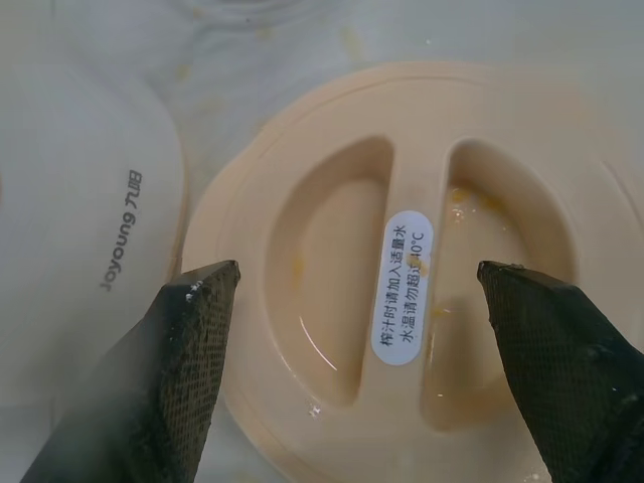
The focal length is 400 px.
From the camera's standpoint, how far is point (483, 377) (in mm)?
103

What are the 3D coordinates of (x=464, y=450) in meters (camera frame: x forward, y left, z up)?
(0.091, -0.034, -0.049)

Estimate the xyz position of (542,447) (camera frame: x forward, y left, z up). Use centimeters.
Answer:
(7.2, -4.2, -3.8)

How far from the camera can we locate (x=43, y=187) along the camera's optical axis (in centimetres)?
9.9

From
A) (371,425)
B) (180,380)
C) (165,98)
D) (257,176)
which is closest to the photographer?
(180,380)

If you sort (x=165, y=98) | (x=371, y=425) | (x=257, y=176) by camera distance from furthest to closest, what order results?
(x=165, y=98) > (x=257, y=176) > (x=371, y=425)

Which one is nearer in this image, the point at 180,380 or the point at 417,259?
the point at 180,380

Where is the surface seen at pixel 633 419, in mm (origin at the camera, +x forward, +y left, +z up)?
(54, -44, -25)

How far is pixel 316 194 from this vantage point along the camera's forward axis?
0.399 feet

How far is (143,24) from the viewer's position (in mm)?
173

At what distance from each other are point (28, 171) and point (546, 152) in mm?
132

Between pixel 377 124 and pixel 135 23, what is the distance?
0.427ft

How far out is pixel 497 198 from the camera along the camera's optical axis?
11.2cm

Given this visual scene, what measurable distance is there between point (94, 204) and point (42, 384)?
63mm

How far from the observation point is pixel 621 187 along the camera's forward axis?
0.327 ft

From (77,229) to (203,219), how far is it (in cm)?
3.6

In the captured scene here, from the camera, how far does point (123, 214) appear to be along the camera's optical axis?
0.122m

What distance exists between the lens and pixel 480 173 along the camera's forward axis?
0.111 meters

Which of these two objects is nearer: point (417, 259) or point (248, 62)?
point (417, 259)

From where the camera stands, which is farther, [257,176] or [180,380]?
[257,176]

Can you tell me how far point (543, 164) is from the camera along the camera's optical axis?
4.05 inches

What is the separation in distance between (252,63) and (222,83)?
1.4 centimetres

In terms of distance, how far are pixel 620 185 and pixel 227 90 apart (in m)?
0.136
